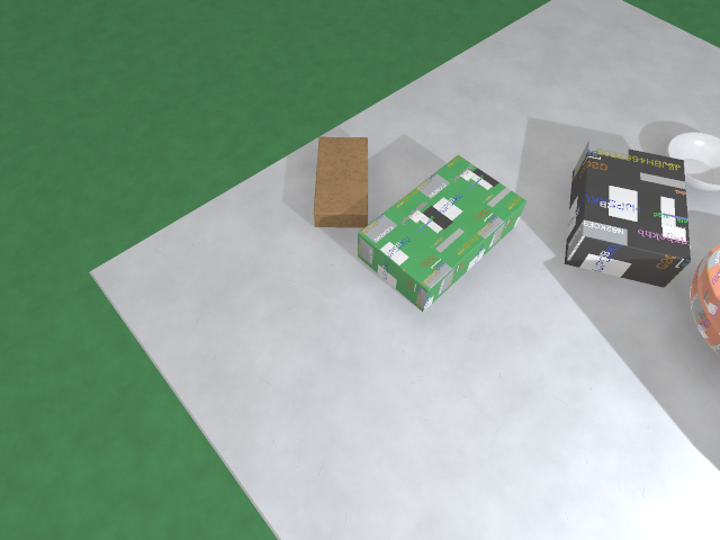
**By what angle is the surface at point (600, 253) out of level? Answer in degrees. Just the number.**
90

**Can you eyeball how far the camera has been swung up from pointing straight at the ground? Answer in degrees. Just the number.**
33

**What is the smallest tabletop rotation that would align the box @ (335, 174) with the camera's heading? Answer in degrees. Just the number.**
1

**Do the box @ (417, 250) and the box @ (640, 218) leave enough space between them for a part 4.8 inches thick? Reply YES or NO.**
NO

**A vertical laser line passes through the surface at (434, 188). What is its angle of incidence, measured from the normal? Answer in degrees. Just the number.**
0

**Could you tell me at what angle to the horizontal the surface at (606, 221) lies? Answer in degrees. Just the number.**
0

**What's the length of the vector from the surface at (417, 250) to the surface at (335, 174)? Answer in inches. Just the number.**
5.9

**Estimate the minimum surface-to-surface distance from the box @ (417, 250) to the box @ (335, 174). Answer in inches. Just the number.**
0.8

